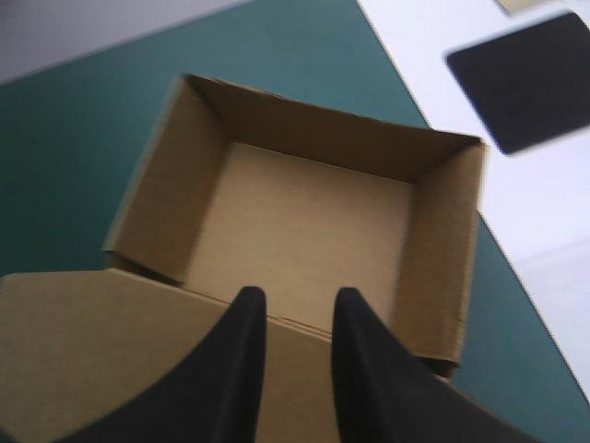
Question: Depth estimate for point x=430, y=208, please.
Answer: Depth: 41.4 centimetres.

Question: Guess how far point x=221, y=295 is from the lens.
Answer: The camera is 43.7 centimetres from point x=221, y=295.

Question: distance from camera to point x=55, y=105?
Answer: Depth: 55.3 centimetres.

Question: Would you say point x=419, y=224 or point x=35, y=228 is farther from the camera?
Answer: Point x=35, y=228 sits farther back.

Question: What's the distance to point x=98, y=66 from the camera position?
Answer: It's roughly 56.9 centimetres from the lens.

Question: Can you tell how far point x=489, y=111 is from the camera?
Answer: It's 50.4 centimetres away.

